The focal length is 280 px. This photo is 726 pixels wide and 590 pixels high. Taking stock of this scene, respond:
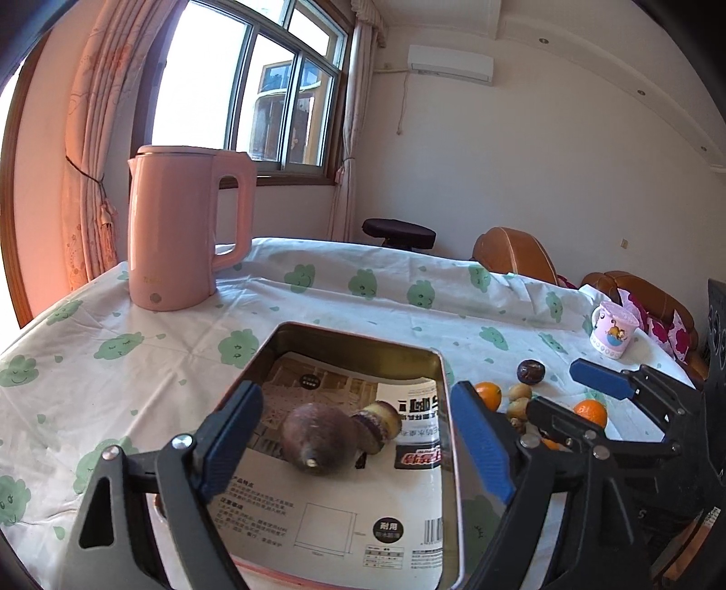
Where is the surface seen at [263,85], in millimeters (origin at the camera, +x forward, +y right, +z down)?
(1191, -550, -1359)

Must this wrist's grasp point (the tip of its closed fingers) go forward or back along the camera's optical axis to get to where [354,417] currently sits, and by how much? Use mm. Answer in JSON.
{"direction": "forward", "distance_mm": 48}

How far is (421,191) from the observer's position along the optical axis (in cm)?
230.1

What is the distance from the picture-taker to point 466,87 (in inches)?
69.03

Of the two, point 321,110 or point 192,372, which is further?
point 321,110

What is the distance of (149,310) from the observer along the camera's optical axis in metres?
0.298

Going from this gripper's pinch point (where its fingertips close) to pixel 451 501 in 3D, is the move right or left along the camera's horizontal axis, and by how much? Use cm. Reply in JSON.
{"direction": "right", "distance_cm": 5.6}

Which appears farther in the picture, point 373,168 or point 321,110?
point 373,168

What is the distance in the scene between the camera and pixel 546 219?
1.992 metres

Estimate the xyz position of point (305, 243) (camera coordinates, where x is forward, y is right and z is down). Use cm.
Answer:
(44.8, -8.3, -11.1)

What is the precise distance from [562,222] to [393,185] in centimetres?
165.1

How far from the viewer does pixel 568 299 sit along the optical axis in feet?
1.473

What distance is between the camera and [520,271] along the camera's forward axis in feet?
3.893

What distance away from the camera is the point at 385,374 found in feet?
0.851

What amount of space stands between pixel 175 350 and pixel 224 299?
5.04 inches

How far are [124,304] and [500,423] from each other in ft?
1.415

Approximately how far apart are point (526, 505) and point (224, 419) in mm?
95

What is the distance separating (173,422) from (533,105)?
2982mm

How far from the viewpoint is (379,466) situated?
0.175m

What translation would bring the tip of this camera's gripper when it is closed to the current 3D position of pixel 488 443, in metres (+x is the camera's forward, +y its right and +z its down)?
(-0.055, 0.043, 0.008)

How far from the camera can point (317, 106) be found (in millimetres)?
1811

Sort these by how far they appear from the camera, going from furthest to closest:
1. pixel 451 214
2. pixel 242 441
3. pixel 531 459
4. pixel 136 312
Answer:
pixel 451 214 → pixel 136 312 → pixel 242 441 → pixel 531 459

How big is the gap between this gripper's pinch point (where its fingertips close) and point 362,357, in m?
0.125

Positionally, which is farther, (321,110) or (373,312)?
(321,110)

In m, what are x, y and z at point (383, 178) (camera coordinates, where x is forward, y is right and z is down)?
(2.354, 0.258, -1.226)

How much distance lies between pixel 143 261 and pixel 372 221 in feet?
6.713

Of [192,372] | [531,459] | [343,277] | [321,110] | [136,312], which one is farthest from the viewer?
[321,110]
